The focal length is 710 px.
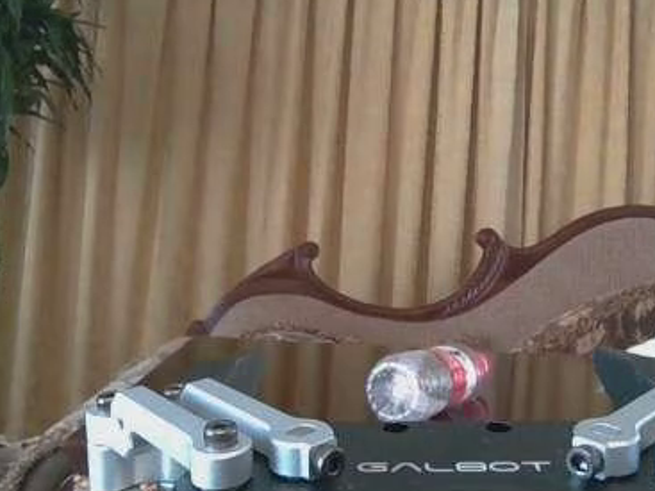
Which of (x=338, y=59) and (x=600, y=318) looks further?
(x=338, y=59)

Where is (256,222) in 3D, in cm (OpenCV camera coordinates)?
(-27.0, -9.4, 277.0)

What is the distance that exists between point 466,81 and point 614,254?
0.933 meters

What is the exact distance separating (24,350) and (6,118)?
1.136 metres

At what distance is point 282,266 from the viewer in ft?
7.232

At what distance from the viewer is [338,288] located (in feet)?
8.997

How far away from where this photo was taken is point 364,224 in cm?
273.2

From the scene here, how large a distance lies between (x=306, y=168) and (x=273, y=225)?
0.839 feet

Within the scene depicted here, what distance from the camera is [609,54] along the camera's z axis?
107.03 inches

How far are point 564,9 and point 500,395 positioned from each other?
2369 mm

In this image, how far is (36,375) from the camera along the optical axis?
2.773 m

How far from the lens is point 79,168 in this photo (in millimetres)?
2754

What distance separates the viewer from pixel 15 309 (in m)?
2.759

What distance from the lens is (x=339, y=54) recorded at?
2.714 metres

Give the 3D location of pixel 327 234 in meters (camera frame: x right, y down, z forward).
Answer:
(0.006, -0.045, 2.753)

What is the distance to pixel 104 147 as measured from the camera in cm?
274.7

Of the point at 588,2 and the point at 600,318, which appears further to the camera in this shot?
the point at 588,2

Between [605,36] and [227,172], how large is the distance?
1620mm

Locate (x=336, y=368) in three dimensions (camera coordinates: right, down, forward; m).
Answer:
(0.013, 0.145, 0.847)

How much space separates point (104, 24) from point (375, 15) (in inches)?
41.01

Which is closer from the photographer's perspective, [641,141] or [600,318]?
[600,318]
